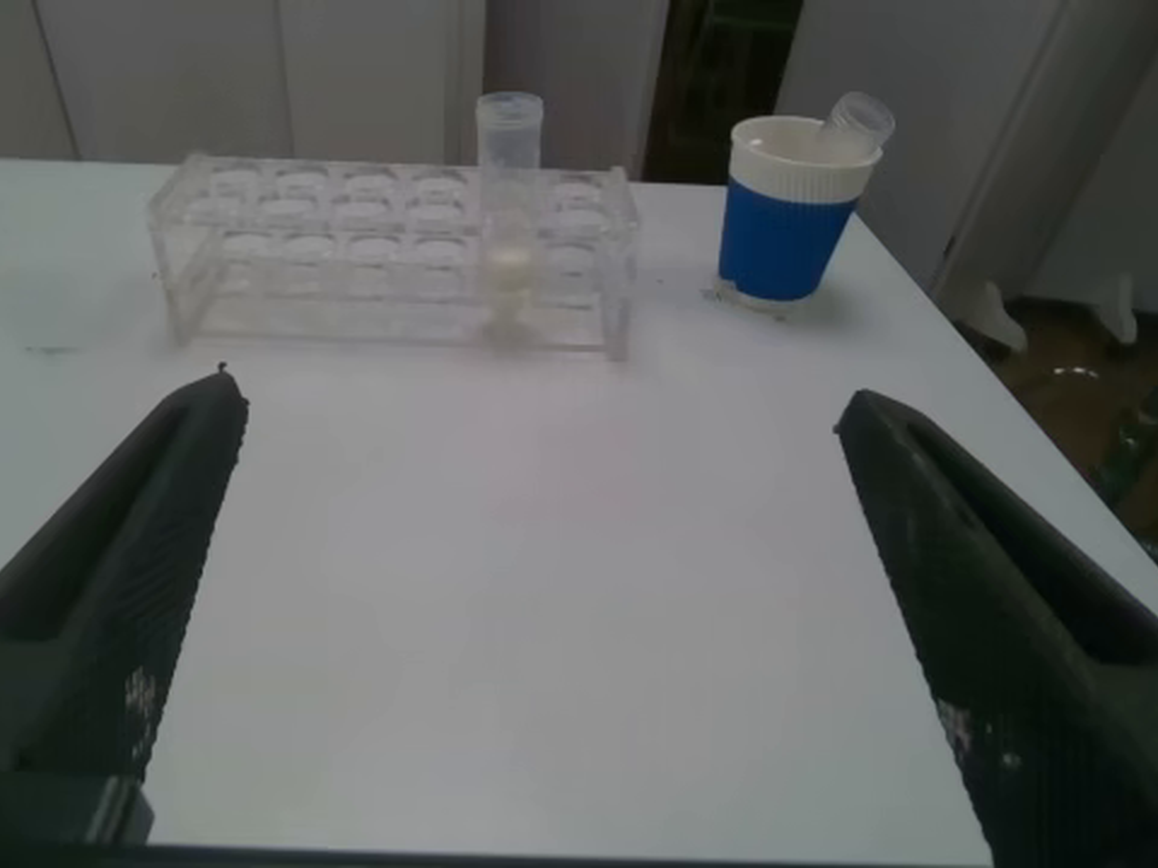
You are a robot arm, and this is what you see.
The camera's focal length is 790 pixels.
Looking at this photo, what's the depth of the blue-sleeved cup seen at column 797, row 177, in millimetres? roughly 399 mm
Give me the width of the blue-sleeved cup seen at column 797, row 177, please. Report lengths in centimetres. roughly 6.3 cm
